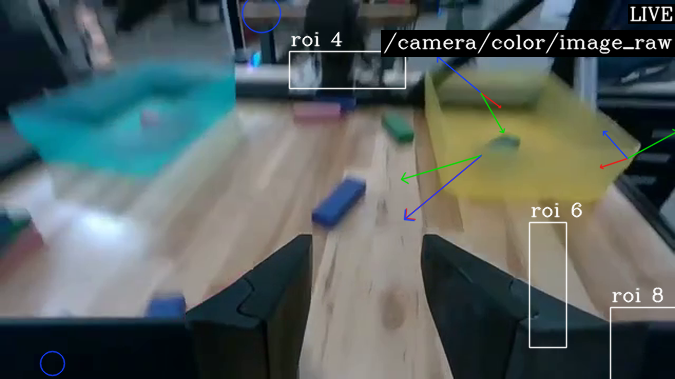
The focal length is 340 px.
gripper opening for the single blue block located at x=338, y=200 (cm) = 2.8
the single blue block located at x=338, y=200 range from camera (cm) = 35.5
